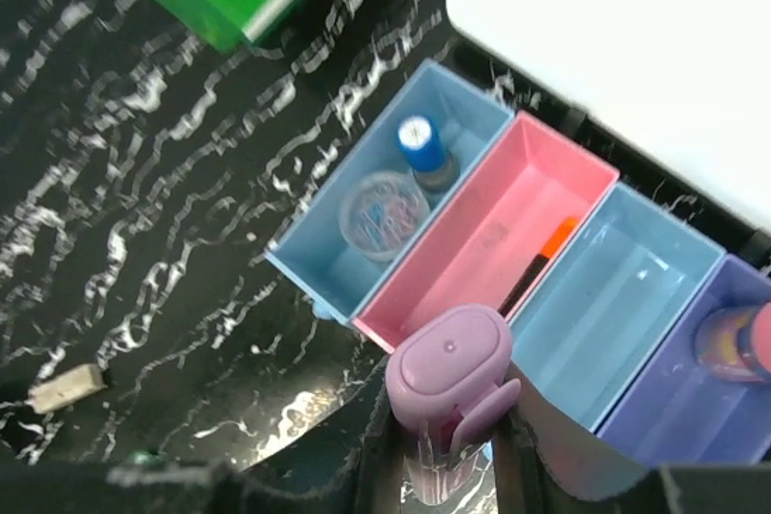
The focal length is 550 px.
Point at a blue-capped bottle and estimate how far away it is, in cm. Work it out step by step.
Location: (436, 171)
Opposite edges: (409, 163), (444, 145)
Size in the image = √((444 − 409)² + (163 − 145)²) = 39 px
True size ≈ 2.6 cm
Distance from the camera = focal length × true size ÷ size in the image = 550 × 2.6 ÷ 39 = 36.7 cm
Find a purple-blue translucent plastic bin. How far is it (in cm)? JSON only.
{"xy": [680, 414], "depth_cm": 35.9}
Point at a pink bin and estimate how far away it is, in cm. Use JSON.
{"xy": [536, 179], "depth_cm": 40.3}
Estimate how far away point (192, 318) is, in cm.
43.4
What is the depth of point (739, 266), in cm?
30.5
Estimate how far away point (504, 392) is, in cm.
10.9
